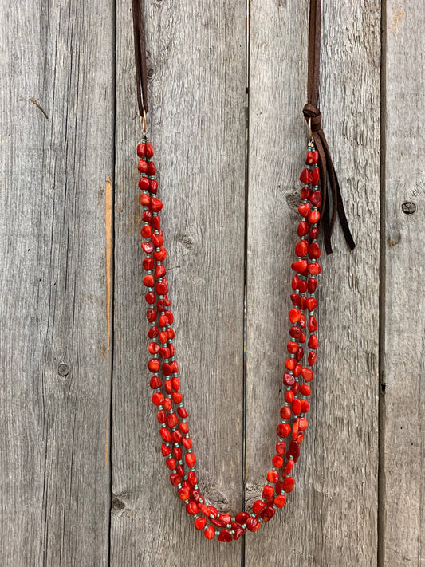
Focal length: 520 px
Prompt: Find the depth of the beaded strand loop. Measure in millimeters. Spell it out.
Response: Four hundred sixty-five millimetres.

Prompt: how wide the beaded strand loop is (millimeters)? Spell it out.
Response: One hundred forty-seven millimetres.

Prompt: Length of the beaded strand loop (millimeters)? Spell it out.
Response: Three hundred seventy millimetres.

